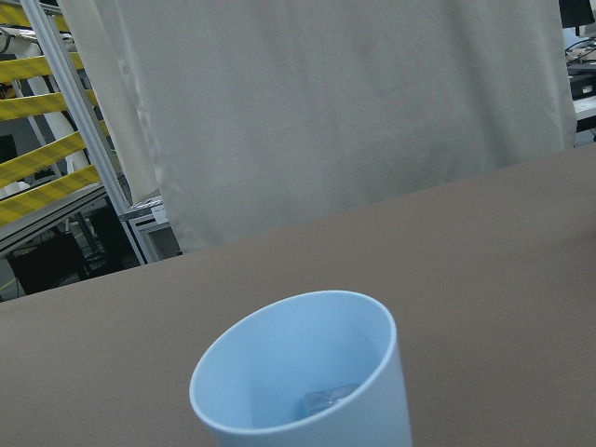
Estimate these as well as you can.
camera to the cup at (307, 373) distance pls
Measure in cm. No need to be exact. 20 centimeters
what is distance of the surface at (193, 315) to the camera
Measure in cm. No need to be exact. 41 centimeters
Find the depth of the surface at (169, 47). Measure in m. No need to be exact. 1.05 meters
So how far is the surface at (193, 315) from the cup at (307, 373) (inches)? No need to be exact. 9 inches
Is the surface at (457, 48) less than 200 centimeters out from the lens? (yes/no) yes
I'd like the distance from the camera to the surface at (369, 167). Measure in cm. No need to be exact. 111 centimeters
